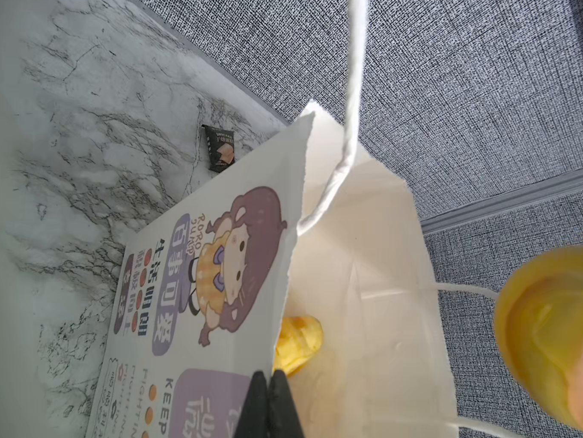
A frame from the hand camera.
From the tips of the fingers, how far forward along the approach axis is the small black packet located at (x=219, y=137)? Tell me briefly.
Close to 39.3 cm.
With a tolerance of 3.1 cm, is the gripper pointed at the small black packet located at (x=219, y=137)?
No
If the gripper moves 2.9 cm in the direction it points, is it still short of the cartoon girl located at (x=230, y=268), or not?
Yes
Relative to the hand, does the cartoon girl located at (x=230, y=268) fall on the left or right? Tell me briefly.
Left for the cartoon girl located at (x=230, y=268).
